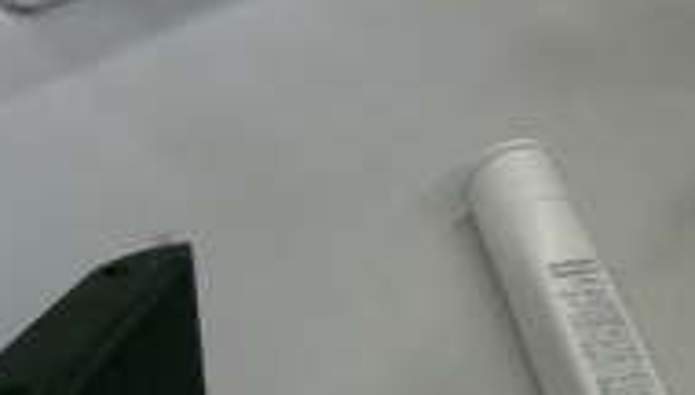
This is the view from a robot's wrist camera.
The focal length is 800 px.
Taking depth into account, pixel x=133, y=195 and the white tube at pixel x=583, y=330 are 11.4 centimeters apart.
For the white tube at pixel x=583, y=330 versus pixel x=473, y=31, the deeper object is pixel x=473, y=31.
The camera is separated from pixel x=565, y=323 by 16.6 centimeters.
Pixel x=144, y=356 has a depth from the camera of 8.3 centimeters.
